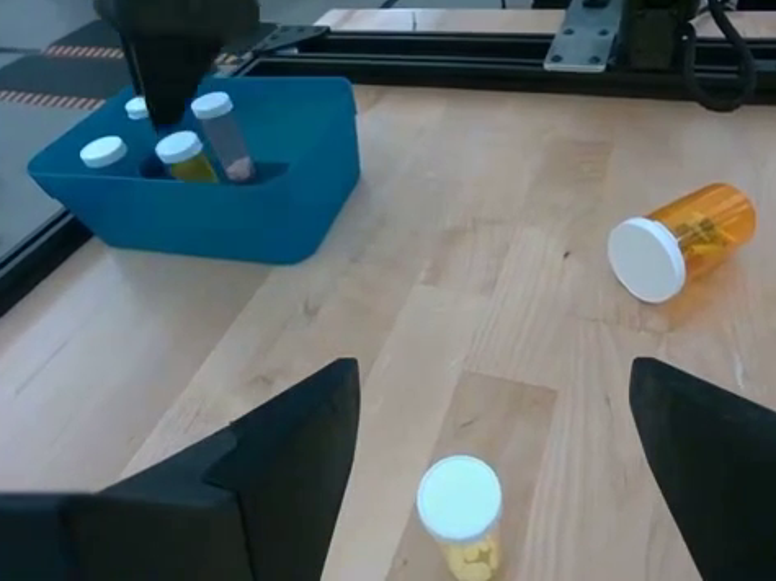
To set a sponge in the same half of the image as the small bottle near (668, 245), should the robot put it in the right or left half?
right
If the arm reached for the image centre instead of the blue bin near (262, 221), which way would it be off from the blue bin near (262, 221), left or right?
right
Poking the blue bin near (262, 221) so it moves away from the image's vertical centre line: right or left side?
right
